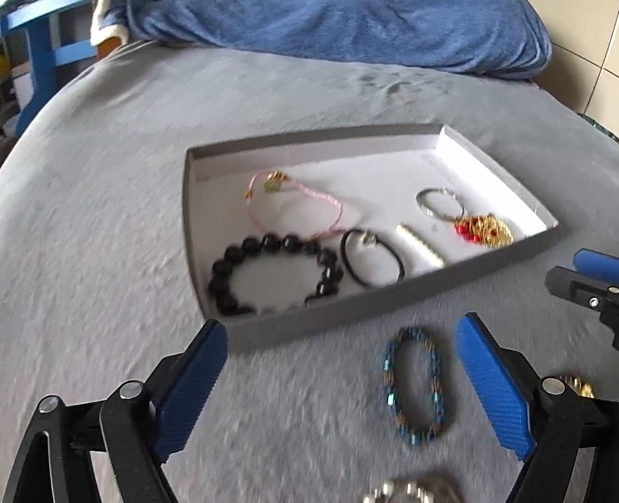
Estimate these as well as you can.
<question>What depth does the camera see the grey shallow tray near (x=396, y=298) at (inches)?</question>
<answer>7.6 in</answer>
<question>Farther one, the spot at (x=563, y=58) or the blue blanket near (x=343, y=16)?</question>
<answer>the spot at (x=563, y=58)</answer>
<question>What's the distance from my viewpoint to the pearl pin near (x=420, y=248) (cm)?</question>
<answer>24.6 cm</answer>
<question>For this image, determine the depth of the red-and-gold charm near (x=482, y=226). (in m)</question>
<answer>0.255 m</answer>
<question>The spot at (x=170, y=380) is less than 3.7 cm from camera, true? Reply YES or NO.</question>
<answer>NO</answer>
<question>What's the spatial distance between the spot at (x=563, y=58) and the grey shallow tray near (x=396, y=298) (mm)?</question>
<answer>1746 mm</answer>
